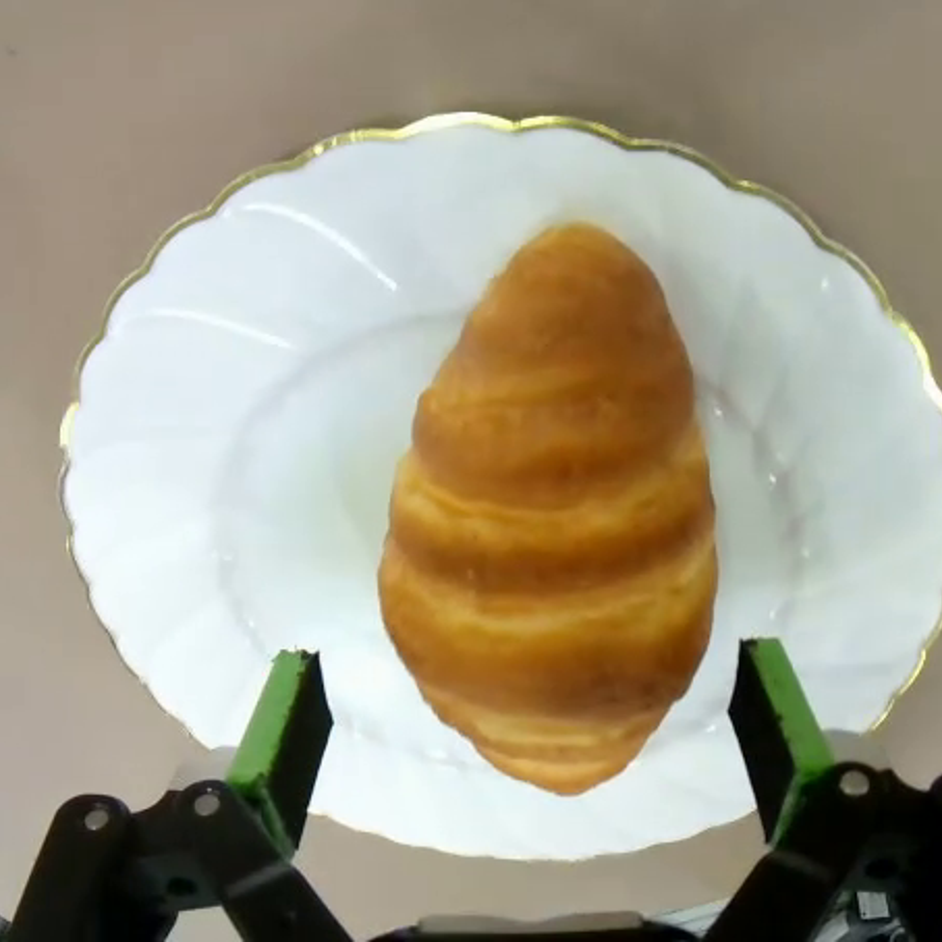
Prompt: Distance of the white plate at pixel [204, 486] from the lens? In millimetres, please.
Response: Approximately 167mm.

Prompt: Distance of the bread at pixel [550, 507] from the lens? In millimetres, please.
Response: Approximately 122mm.

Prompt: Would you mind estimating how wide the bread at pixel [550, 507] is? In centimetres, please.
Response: Approximately 6.2cm.

